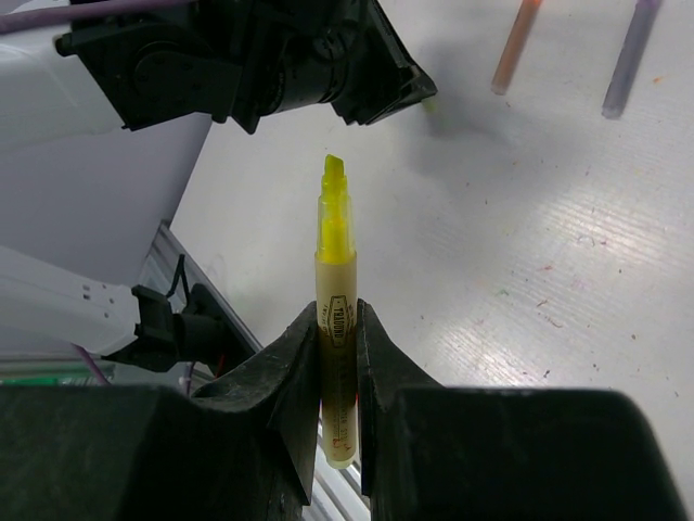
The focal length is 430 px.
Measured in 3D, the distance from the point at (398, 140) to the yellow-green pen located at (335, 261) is 36.3 centimetres.
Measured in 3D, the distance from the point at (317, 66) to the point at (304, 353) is 23.2 centimetres.
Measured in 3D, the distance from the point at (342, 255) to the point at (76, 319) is 39.6 centimetres.
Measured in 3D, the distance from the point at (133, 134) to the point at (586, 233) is 65.5 centimetres.
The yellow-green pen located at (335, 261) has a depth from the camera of 10.8 centimetres.
